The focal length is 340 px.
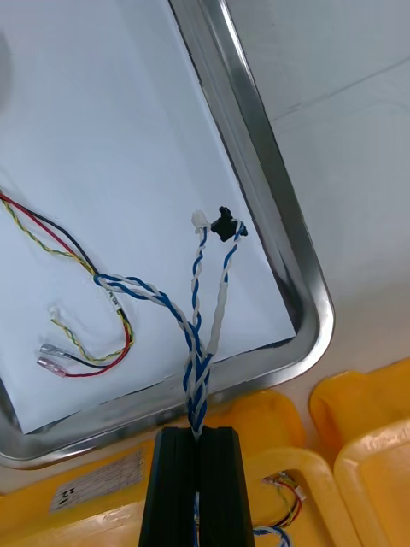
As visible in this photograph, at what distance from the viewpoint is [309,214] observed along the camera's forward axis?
217mm

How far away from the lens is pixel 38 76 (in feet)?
0.633

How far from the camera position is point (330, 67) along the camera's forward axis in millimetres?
193

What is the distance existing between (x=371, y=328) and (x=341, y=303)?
0.031 m

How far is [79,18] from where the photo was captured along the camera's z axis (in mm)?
185

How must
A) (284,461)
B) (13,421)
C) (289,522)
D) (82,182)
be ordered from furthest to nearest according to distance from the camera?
1. (289,522)
2. (13,421)
3. (82,182)
4. (284,461)

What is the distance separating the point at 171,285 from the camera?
226mm

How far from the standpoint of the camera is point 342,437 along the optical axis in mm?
205

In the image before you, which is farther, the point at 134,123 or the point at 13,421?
the point at 13,421

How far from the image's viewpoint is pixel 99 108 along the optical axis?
19.8cm

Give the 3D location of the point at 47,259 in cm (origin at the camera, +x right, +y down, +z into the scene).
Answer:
(-9.9, -0.9, 22.2)

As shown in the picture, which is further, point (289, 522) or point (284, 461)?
point (289, 522)

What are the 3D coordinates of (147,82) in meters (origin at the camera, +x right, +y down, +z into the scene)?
(-0.029, -0.110, 0.194)

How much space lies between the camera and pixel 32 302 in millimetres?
230

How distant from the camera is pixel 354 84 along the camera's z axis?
19.6 cm

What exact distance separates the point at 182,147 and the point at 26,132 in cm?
9.4

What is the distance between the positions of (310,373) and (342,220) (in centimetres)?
11.3

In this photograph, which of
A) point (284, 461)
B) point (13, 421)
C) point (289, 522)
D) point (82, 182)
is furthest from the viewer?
point (289, 522)

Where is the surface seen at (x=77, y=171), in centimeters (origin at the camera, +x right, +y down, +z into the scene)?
(-7.4, -6.3, 20.7)

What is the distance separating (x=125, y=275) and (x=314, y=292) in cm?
12.0

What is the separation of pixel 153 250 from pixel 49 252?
68mm

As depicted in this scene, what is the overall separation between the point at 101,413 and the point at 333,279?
0.188 metres

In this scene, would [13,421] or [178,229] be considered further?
[13,421]
